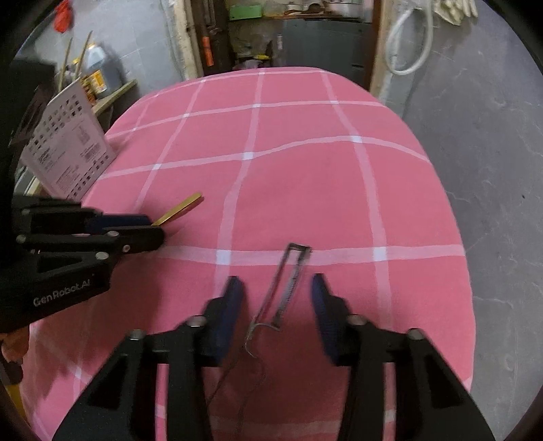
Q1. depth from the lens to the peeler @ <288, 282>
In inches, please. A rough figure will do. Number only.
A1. 5

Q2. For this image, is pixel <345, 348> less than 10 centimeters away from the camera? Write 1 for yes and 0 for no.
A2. 1

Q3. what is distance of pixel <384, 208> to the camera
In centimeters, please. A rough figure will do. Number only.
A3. 14

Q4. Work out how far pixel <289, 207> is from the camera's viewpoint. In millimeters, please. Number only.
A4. 149

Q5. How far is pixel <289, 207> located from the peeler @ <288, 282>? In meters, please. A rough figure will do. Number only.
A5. 0.05

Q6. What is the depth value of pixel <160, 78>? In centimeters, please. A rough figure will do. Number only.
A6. 52

